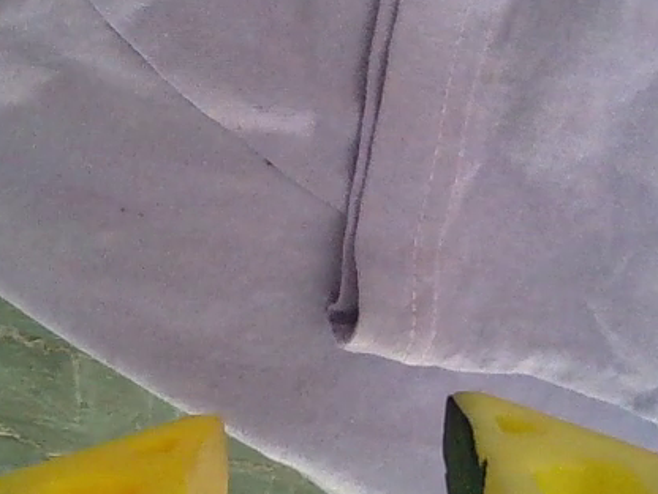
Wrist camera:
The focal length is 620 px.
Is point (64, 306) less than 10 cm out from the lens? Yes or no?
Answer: no
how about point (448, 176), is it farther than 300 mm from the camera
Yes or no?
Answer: no
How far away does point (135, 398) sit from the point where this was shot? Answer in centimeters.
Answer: The camera is 16.0 cm from point (135, 398).
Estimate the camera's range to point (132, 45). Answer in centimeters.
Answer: Maybe 12.8 cm.
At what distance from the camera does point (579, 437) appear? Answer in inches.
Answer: Depth: 3.1 in.
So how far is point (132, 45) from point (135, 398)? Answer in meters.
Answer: Somewhere around 0.087 m.
